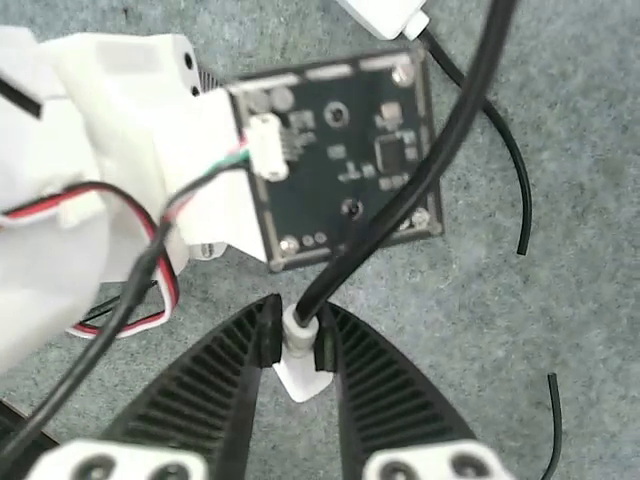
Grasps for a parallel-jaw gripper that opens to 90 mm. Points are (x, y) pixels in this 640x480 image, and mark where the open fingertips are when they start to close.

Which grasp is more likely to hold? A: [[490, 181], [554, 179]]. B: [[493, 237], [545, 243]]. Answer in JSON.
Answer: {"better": "B", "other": "slips"}

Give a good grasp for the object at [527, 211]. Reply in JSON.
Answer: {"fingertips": [[471, 238], [567, 241]]}

